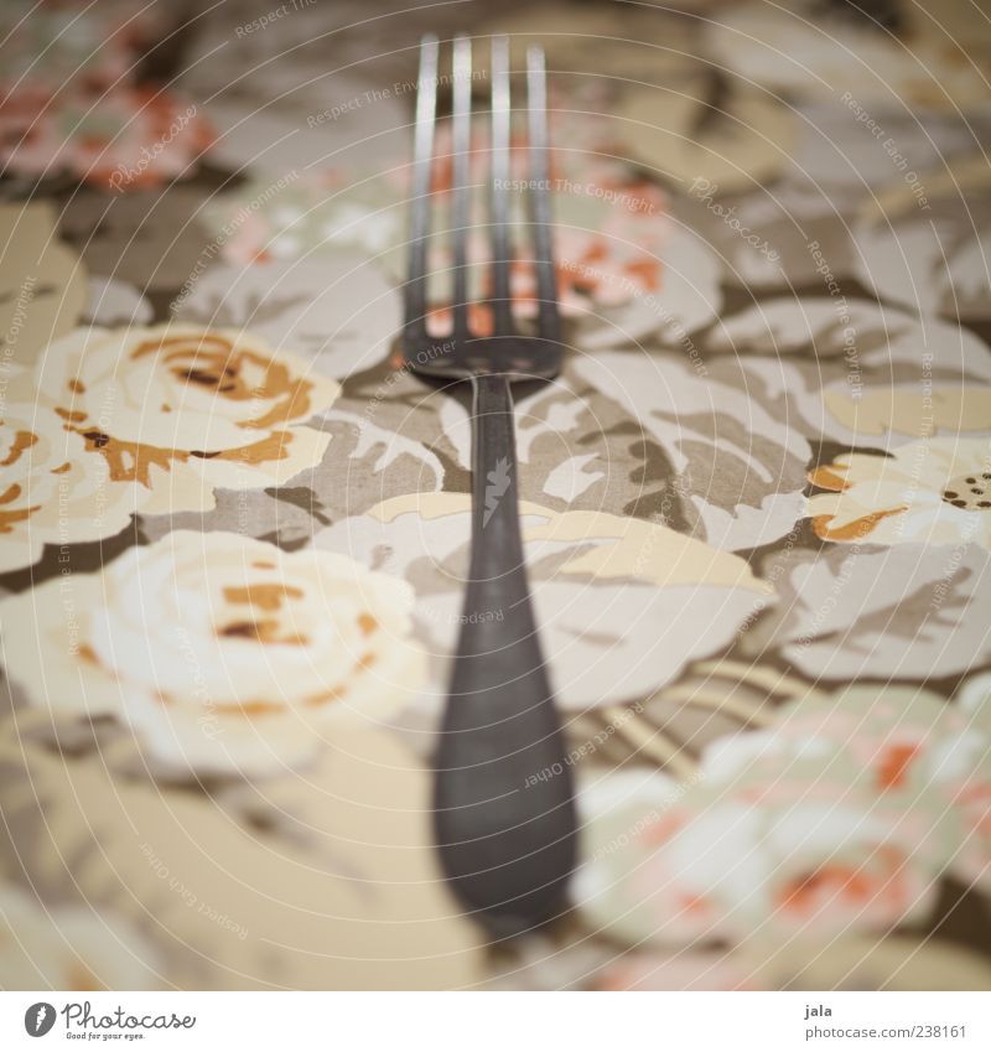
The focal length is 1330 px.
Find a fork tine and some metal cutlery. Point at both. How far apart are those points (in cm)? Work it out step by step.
Fork tine: at (421, 188), depth ≈ 23.6 cm
Metal cutlery: at (496, 620), depth ≈ 19.9 cm
Difference across the image ≈ 7.5 cm
Depth difference = 23.6 - 19.9 = 3.7 cm
Distance = sqrt(difference across the image^2 + depth difference^2) = sqrt(7.5^2 + 3.7^2) = 8.4 cm
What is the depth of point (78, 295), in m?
0.227
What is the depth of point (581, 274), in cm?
23.1
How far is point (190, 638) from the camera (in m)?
0.201
